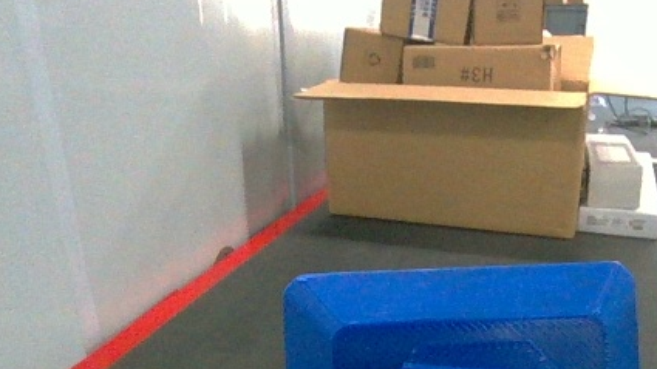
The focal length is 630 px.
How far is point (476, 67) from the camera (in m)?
1.071
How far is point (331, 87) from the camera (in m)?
1.101
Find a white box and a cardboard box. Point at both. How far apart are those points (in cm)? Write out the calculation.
White box: pixel (636, 224), depth ≈ 111.2 cm
Cardboard box: pixel (425, 10), depth ≈ 109.8 cm
Offset in the image plane ≈ 53.2 cm
Depth offset = 111.2 − 109.8 = 1.4 cm
Distance = √(offset in the image plane² + depth offset²) = √(53.2² + 1.4²) = 53.2 cm
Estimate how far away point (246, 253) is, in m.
1.044
